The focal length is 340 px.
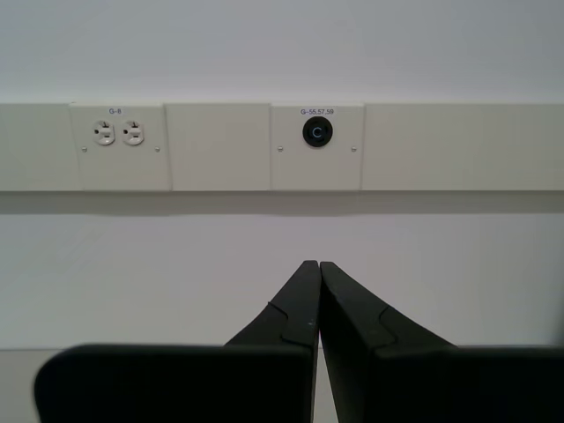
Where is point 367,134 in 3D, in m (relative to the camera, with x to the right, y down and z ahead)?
(0.097, -0.097, 0.427)

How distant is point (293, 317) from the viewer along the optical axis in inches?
2.70

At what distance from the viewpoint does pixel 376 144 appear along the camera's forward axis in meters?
0.432

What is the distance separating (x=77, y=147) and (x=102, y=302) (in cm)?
24.6

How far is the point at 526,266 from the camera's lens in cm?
55.1

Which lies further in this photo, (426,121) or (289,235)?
(289,235)

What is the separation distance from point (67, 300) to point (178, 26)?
42.6 cm

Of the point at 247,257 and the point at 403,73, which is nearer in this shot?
the point at 403,73

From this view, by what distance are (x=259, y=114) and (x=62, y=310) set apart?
42.8cm

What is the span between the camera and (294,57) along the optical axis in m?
0.424

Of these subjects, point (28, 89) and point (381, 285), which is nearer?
point (28, 89)

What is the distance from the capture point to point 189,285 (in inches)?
20.64

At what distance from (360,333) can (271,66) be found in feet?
1.367

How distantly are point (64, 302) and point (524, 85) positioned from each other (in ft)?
2.363

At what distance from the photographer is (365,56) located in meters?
0.429

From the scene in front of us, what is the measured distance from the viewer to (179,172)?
43.1 centimetres

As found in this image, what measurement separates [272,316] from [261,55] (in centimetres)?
41.3

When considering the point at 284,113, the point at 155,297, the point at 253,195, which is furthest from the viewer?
the point at 155,297

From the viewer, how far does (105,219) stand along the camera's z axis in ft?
1.576

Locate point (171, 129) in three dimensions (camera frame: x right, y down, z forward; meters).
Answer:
(-0.141, -0.100, 0.411)

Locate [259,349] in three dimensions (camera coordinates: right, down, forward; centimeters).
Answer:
(-0.3, 1.4, 3.6)

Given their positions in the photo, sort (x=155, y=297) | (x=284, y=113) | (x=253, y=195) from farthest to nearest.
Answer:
(x=155, y=297), (x=253, y=195), (x=284, y=113)

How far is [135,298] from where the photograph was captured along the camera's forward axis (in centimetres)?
52.5
